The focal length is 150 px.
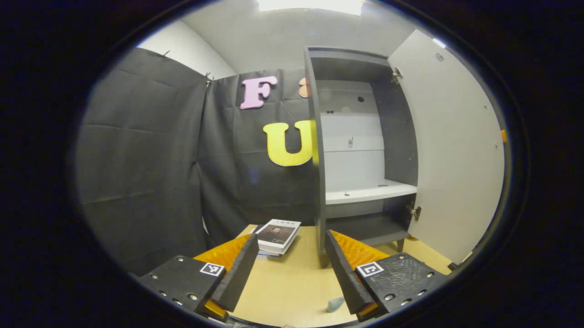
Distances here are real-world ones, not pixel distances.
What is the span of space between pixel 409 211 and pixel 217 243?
4.550 ft

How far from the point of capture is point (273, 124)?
989 millimetres

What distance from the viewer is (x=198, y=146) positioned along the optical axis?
0.958 meters

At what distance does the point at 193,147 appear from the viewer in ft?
2.953

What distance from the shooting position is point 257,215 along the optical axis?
3.262ft

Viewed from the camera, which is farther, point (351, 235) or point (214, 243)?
point (214, 243)

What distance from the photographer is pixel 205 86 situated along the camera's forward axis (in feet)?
3.259

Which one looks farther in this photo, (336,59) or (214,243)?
(214,243)

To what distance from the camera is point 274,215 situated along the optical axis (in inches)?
38.87

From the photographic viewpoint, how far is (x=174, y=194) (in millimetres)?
700

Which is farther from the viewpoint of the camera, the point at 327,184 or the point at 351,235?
the point at 327,184

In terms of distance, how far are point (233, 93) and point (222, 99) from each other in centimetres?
10.6

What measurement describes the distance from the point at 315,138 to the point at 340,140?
0.995ft

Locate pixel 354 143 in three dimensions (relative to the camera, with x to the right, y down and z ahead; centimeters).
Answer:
(32.3, -12.9, 68.0)

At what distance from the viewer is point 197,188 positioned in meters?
0.898

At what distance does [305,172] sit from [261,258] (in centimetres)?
65.2

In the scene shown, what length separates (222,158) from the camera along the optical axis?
98.0cm

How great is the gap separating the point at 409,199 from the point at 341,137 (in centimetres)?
46.4

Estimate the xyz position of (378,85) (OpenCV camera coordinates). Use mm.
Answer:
(476, -497, 571)

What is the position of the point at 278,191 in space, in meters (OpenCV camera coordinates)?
(-0.078, 0.201, 0.979)

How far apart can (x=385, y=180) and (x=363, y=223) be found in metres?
0.277

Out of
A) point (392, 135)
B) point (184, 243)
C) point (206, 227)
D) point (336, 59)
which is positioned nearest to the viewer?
point (336, 59)

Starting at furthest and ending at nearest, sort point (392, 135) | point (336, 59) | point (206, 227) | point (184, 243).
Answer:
point (206, 227)
point (184, 243)
point (392, 135)
point (336, 59)
